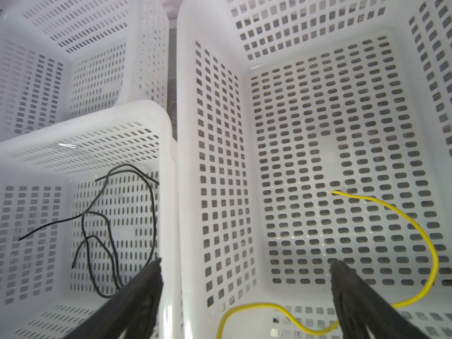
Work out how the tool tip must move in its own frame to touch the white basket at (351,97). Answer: 126 mm to the right; 52 mm up; 169 mm forward
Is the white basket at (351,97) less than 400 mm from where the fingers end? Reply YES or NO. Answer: YES
